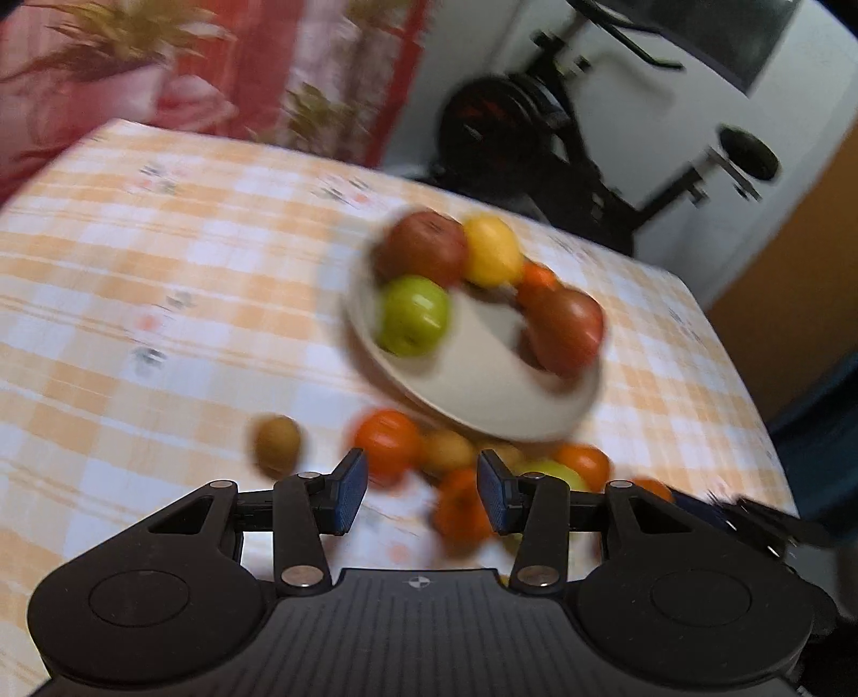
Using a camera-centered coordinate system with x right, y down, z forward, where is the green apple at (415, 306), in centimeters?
(-0.2, -3.2, 22.5)
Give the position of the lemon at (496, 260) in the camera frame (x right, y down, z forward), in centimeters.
(5.8, -7.7, 28.9)
